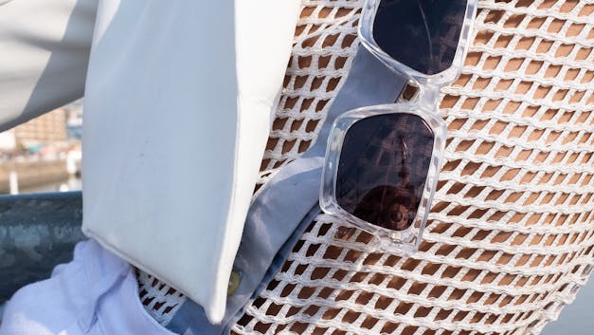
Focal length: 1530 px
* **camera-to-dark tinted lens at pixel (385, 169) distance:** 74.5 cm
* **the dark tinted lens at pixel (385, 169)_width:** 5.5 cm
